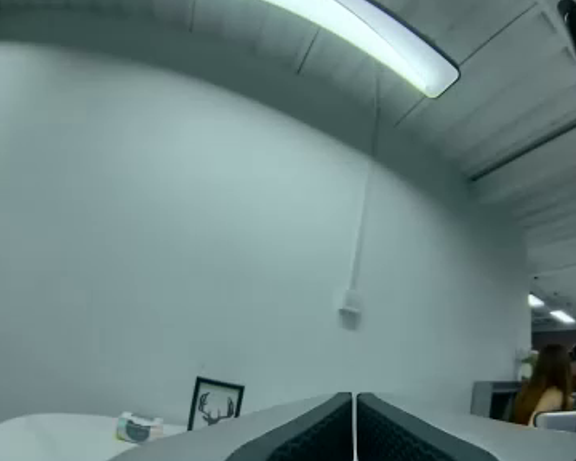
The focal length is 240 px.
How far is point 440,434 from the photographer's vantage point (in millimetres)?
48

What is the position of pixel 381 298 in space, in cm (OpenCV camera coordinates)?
(43.4, 31.5, 104.1)

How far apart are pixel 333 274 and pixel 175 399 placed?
783mm

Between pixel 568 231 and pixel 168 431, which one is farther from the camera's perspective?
pixel 568 231

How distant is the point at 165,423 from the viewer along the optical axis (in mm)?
662

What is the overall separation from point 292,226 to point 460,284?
1.095 m

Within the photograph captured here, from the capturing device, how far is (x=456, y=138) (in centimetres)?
138.8

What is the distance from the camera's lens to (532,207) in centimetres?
148.0

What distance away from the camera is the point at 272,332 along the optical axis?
0.877m

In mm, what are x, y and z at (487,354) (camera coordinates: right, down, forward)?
(1285, 788, 1095)

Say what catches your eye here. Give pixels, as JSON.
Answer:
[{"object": "case", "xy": [140, 428]}, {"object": "table", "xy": [37, 452]}]

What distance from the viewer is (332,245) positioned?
107.3 cm

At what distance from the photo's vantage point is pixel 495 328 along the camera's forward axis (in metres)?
1.188

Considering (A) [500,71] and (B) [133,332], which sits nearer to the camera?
(B) [133,332]

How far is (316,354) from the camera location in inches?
34.56

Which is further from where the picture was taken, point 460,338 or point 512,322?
point 512,322

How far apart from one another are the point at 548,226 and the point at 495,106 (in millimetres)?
1505

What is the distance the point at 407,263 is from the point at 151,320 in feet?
3.862
